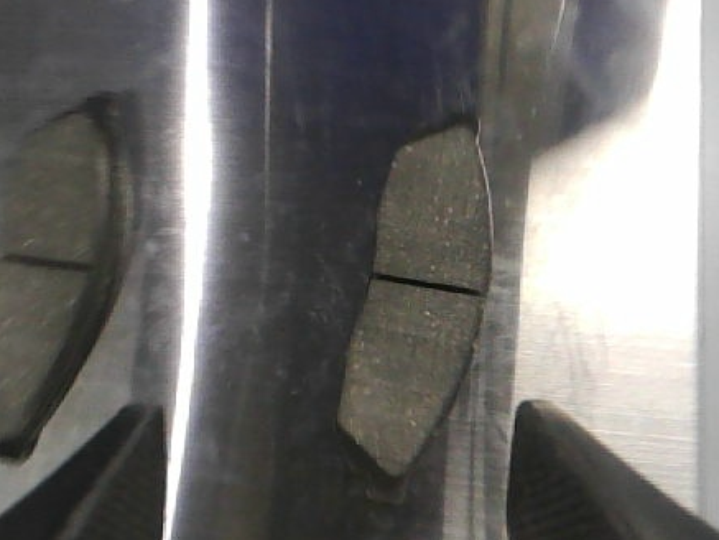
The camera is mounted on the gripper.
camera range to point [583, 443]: 102mm
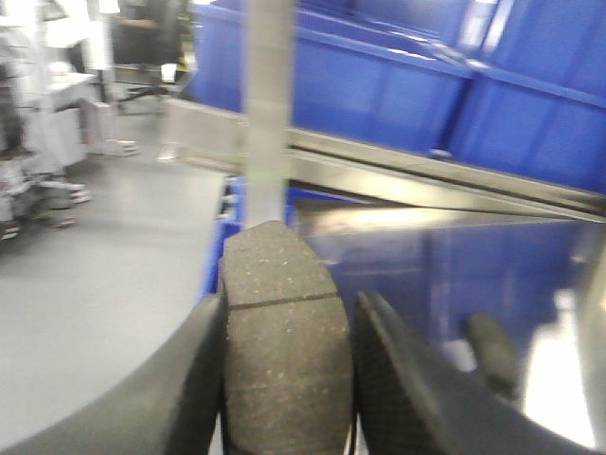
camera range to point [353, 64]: 784mm
